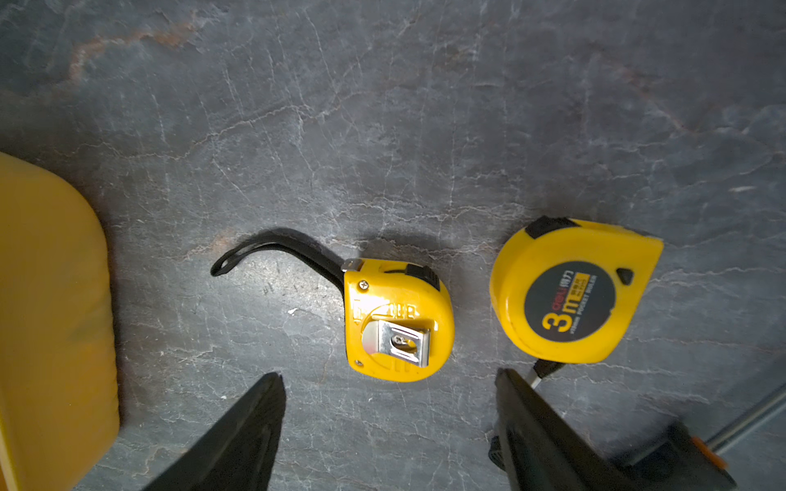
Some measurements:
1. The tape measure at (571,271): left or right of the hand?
right
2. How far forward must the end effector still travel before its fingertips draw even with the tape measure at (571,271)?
around 0.031 m
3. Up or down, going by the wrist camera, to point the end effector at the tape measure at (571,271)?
up
